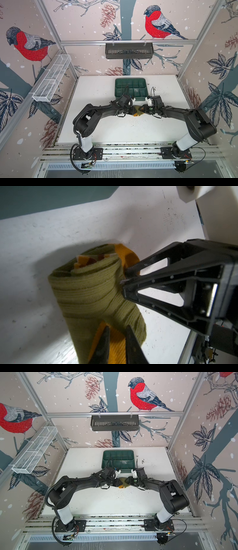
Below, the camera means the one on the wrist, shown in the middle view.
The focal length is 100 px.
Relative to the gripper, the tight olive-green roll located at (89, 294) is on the left.
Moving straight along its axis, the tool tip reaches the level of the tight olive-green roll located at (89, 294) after 13 millimetres.
